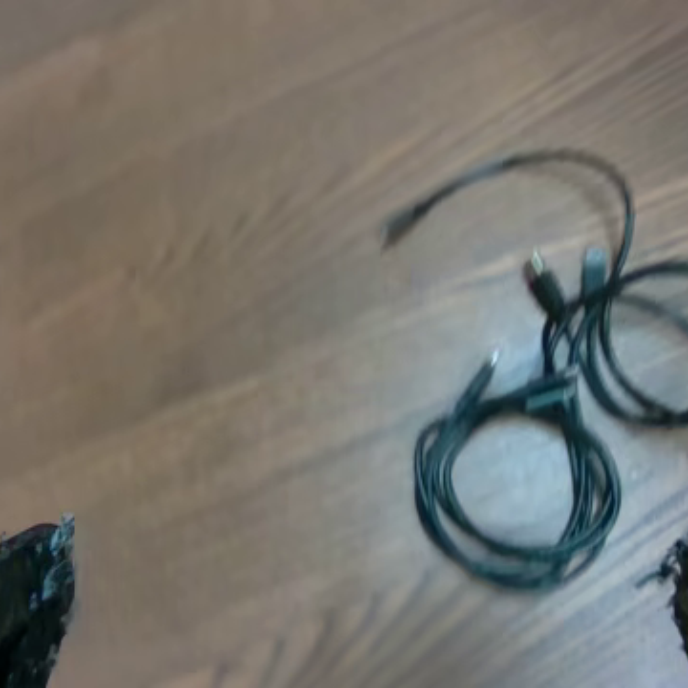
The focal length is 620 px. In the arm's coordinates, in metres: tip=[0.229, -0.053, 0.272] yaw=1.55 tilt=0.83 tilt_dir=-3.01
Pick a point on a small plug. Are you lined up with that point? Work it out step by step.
Small plug: at (539, 278)
Going straight down, the gripper lands at: (457, 575)
Offset right in the image ≈ 0.059 m
Offset up in the image ≈ 0.184 m
Image right, in the arm's axes = (cos(yaw), sin(yaw)) = (cos(1.55), sin(1.55)) = (0.021, 1.000)
Image up, in the arm's axes = (-sin(yaw), cos(yaw)) = (-1.000, 0.021)
Move = offset right · image right + offset up · image up = 0.059 · (0.021, 1.000) + 0.184 · (-1.000, 0.021) = (-0.183, 0.063) m
Goal = tip + move = (0.229, -0.053) + (-0.183, 0.063) = (0.046, 0.010) m
Distance to move = √((-0.183)² + 0.063²) = 0.194 m
Lined up (within 0.02 m)? 0.194 ≥ 0.02, so no
